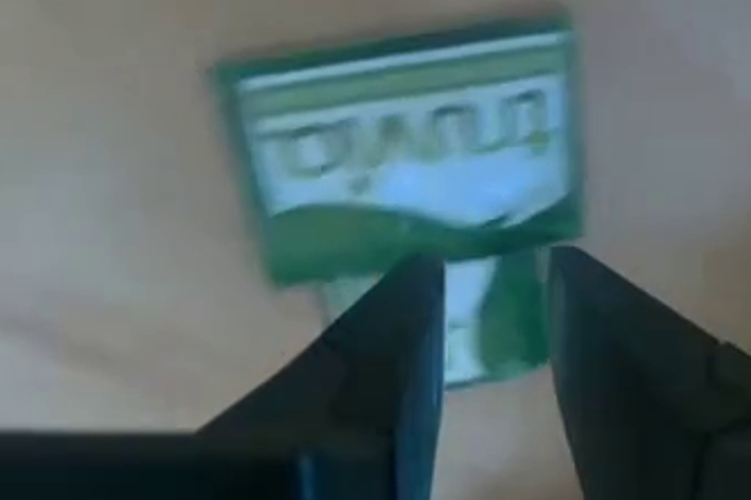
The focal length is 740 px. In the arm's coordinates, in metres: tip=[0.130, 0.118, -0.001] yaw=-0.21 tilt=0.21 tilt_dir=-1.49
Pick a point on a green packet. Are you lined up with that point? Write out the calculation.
Green packet: at (408, 136)
Where the gripper would land: (495, 238)
Offset right in the picture ≈ -0.013 m
Offset up in the picture ≈ 0.019 m
Picture right, in the arm's axes = (cos(yaw), sin(yaw)) = (cos(-0.21), sin(-0.21)) = (0.978, -0.208)
Picture up, in the arm's axes = (-sin(yaw), cos(yaw)) = (0.208, 0.978)
Move = offset right × picture right + offset up × picture up = -0.013 × (0.978, -0.208) + 0.019 × (0.208, 0.978) = (-0.009, 0.021) m
New position = tip + move = (0.130, 0.118) + (-0.009, 0.021) = (0.121, 0.139) m
Length of the move = √((-0.009)² + 0.021²) = 0.023 m
Lined up (within 0.02 m)? 0.023 ≥ 0.02, so no
